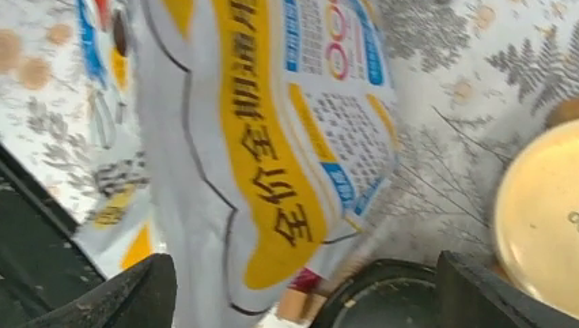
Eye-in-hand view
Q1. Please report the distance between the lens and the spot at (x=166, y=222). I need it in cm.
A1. 18 cm.

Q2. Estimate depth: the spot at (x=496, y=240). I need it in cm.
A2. 35 cm.

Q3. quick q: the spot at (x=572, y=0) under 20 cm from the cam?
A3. No.

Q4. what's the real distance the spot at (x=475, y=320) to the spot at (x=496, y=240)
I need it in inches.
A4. 10 in.

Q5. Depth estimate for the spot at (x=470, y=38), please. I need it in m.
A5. 0.43 m.

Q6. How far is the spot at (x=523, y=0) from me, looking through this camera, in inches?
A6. 17 in.

